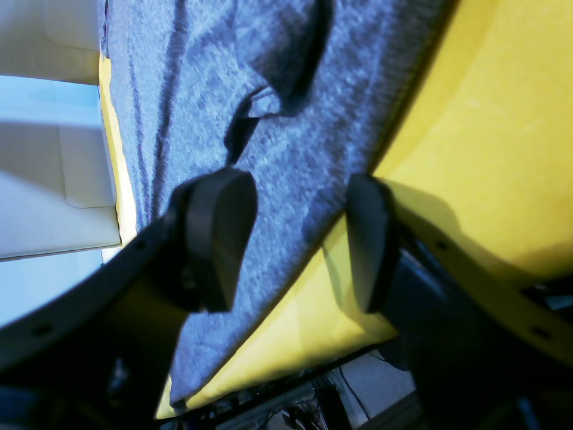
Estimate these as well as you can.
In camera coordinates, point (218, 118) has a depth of 23.5 centimeters.
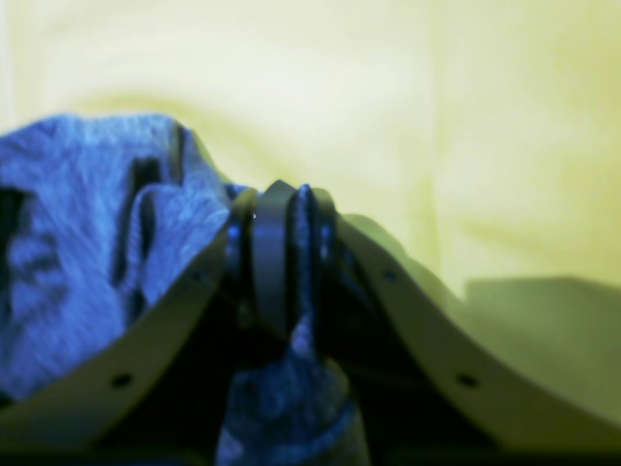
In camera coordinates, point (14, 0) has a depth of 24.0 centimeters.
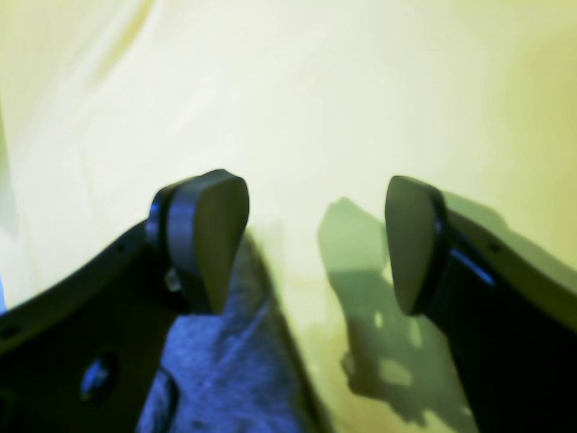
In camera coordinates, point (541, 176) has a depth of 10.7 centimeters.
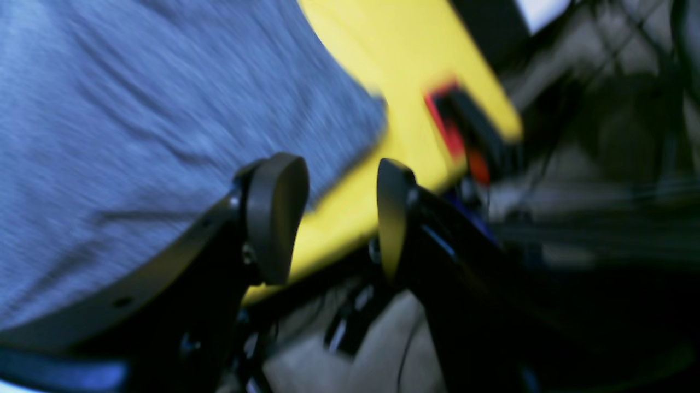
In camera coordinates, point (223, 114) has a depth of 26.1 centimeters.
